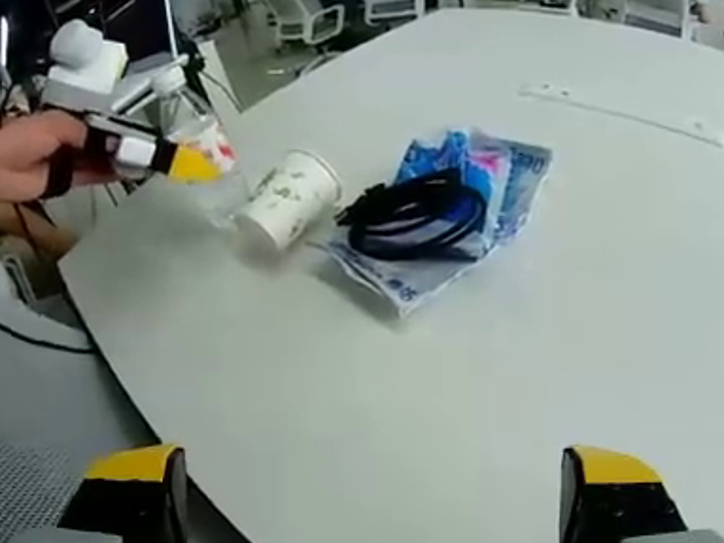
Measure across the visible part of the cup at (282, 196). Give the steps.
True span ≈ 5.6 cm
Edges: (265, 179), (310, 225)
Span in pixels = √((310 − 265)² + (225 − 179)²) = 64 px
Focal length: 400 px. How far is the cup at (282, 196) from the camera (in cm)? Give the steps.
Distance = focal length × true span / span in pixels = 400 × 5.6 / 64 = 35.0 cm
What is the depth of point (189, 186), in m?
0.505
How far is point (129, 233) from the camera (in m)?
0.465
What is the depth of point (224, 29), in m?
4.542
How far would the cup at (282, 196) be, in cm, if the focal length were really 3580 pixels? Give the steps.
Distance = focal length × true span / span in pixels = 3580 × 5.6 / 64 = 313.2 cm
